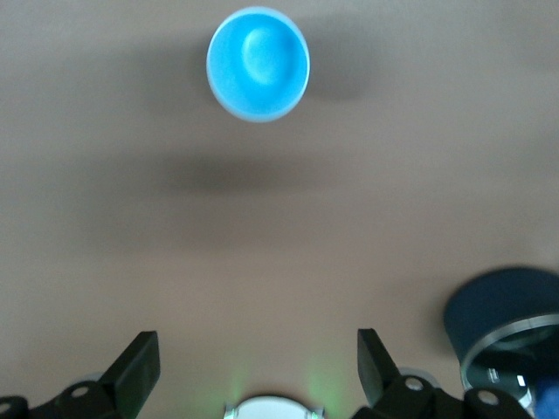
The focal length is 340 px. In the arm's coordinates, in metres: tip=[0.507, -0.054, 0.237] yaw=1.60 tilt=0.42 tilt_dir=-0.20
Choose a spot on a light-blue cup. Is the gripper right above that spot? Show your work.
Light-blue cup: at (258, 60)
Going straight down, the gripper lands at: (291, 156)
Offset right in the picture ≈ -0.031 m
Offset up in the picture ≈ 0.098 m
Picture right, in the arm's axes = (cos(yaw), sin(yaw)) = (cos(1.60), sin(1.60)) = (-0.029, 1.000)
Picture up, in the arm's axes = (-sin(yaw), cos(yaw)) = (-1.000, -0.029)
Move = offset right * picture right + offset up * picture up = -0.031 * (-0.029, 1.000) + 0.098 * (-1.000, -0.029) = (-0.097, -0.034) m
Goal = tip + move = (0.507, -0.054) + (-0.097, -0.034) = (0.410, -0.088) m
Distance to move = sqrt((-0.097)^2 + (-0.034)^2) = 0.103 m
Lined up (within 0.02 m)? 0.103 >= 0.02, so no
